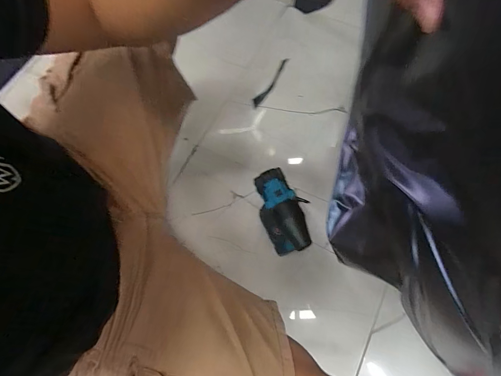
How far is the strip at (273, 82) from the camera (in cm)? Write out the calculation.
Endpoints: (288, 60), (253, 107)
True size ≈ 18.1 cm
Size in pixels = √((288 - 253)² + (107 - 60)²) = 59 px
Focal length ≈ 290 px
Distance = focal length × true size / size in pixels = 290 × 18.1 / 59 = 89.0 cm
